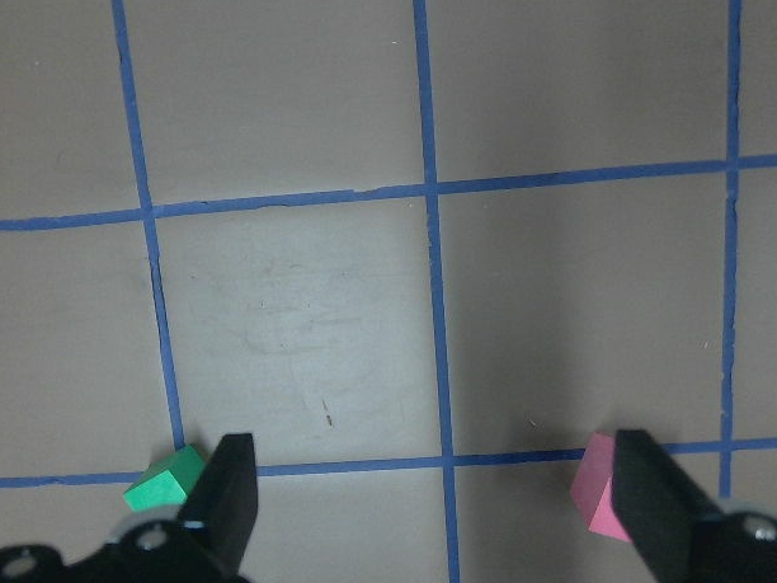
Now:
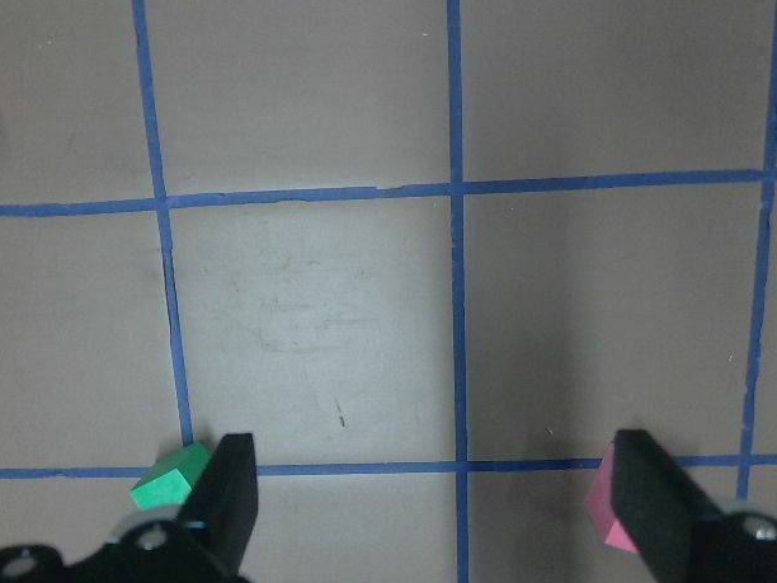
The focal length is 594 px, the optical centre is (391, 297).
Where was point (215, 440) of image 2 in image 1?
[206, 442]
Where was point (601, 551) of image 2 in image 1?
[589, 541]
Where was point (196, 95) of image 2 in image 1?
[178, 108]
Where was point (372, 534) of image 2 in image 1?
[363, 531]
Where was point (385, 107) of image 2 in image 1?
[359, 113]
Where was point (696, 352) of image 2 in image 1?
[672, 340]
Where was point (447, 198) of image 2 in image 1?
[422, 199]
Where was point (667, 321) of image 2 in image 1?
[641, 311]
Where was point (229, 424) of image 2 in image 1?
[219, 427]
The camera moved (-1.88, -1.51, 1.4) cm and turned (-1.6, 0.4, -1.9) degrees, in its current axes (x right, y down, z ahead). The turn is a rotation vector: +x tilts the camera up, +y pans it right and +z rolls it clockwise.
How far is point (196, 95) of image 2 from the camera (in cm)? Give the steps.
In image 1: (178, 108)
Lens distortion: small
Corrected for the turn = (178, 108) rotated by (1.6, -0.4, 1.9) degrees = (178, 82)
Parallax in x = 178 - 196 = -18 px
Pixels from centre = 178 - 391 = -213 px
Depth = (focal length * move right - pixels from centre * move ahead) / parallax = (594 * (-1.88) - (-213) * 1.4) / (-18) = (-1116.72 - (-298.2)) / (-18) = -818.52 / (-18) = 45.5 cm
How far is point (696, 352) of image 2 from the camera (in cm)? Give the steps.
In image 1: (672, 340)
Lens distortion: small
Corrected for the turn = (672, 340) rotated by (1.6, -0.4, 1.9) degrees = (665, 332)
Parallax in x = 665 - 696 = -31 px
Pixels from centre = 665 - 391 = 274 px
Depth = (focal length * move right - pixels from centre * move ahead) / parallax = (594 * (-1.88) - 274 * 1.4) / (-31) = (-1116.72 - 383.6) / (-31) = -1500.32 / (-31) = 48.4 cm
